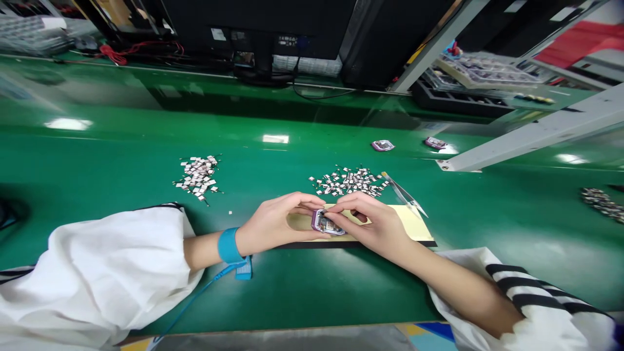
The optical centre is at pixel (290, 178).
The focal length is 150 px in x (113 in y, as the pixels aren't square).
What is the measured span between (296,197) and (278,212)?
0.030m

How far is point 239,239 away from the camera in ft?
0.555

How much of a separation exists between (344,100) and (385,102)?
196 mm

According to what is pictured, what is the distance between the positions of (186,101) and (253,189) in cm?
67.6

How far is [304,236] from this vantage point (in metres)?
0.176

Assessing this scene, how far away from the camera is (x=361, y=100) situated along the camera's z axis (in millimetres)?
551

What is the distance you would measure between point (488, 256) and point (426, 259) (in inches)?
3.70

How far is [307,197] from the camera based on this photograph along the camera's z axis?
0.584ft

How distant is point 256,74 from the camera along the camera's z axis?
0.503 m

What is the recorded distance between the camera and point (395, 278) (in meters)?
0.203

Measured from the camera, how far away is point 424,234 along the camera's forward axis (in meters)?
0.248

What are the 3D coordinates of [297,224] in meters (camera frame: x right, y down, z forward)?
(0.011, 0.095, 0.237)

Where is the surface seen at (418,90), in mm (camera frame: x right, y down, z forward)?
(426, -385, 500)

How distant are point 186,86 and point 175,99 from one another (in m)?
0.085

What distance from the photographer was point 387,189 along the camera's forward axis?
28.8cm

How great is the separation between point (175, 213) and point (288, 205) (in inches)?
5.57

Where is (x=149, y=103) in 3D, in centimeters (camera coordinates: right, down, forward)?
(-57.7, -40.4, 61.8)

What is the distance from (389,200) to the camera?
27.6 cm
